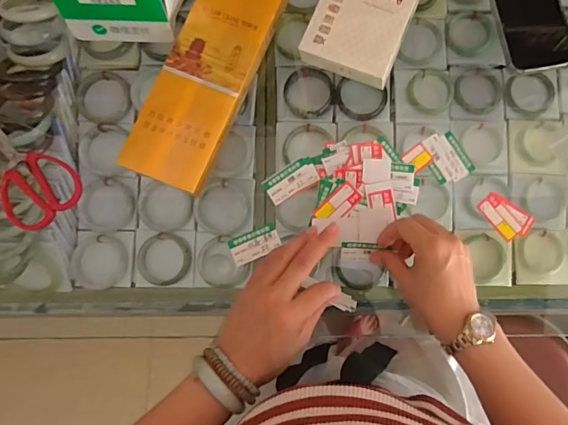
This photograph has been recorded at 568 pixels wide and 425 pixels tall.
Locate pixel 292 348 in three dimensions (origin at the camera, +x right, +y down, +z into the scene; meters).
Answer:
(0.011, 0.127, 0.411)

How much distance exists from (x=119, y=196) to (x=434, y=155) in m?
0.42

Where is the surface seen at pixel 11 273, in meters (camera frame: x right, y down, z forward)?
(-0.324, 0.074, 0.582)

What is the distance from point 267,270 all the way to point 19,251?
33.8cm

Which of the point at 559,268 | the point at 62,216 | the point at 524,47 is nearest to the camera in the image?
the point at 524,47

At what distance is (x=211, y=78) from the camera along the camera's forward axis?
1.610 ft

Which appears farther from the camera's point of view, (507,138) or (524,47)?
(507,138)

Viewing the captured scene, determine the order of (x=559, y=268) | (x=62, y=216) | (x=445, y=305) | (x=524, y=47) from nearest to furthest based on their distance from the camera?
1. (x=445, y=305)
2. (x=524, y=47)
3. (x=559, y=268)
4. (x=62, y=216)

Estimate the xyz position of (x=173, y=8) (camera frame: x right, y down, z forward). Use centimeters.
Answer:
(-12.0, -22.9, 51.3)

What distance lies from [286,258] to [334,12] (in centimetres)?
28.1

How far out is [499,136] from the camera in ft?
1.87

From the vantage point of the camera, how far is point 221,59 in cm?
49.4

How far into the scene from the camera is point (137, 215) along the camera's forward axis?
0.63 metres

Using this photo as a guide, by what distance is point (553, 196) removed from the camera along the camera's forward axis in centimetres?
55.0

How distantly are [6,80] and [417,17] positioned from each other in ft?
1.76

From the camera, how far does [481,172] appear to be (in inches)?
22.44

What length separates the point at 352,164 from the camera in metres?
0.47

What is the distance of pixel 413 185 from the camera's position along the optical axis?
467 mm

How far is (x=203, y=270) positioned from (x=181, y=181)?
0.535ft

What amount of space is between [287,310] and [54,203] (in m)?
0.29

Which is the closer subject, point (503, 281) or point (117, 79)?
point (503, 281)

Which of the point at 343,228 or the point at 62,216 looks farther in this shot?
the point at 62,216

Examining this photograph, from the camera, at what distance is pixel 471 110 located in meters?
0.57
